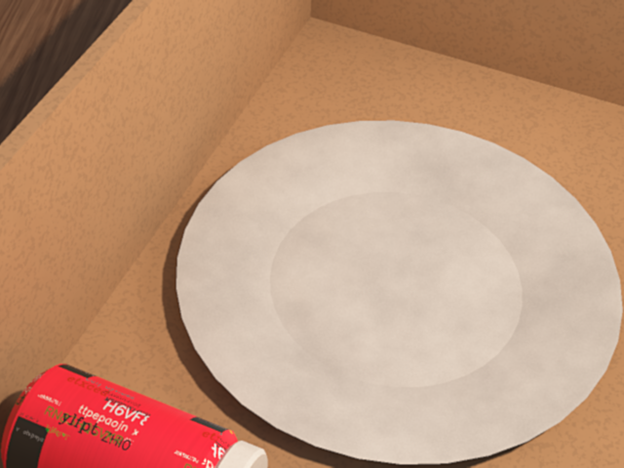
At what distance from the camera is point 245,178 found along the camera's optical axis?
71.3 cm

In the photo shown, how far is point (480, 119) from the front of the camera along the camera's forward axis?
783mm

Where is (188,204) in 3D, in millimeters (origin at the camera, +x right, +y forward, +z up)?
(-82, 717, 20)

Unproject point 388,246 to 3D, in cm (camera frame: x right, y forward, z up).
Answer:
(4.9, 69.3, -0.8)

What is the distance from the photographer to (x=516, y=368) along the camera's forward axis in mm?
628

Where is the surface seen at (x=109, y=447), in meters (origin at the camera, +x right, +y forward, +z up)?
(-0.097, 0.520, -0.102)

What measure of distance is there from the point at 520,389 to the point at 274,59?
1.068 ft

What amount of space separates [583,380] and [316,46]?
348mm

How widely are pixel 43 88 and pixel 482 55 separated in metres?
0.327

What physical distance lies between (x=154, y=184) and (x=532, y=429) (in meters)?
0.269

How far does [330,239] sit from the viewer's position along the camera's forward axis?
695mm

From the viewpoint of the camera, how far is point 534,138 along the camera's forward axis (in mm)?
771

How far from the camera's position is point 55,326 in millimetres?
604

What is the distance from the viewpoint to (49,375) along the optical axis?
0.545m

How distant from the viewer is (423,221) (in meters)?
0.708

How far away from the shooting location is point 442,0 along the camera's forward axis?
0.797 m

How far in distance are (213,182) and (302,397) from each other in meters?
0.188

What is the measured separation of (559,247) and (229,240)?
207 millimetres
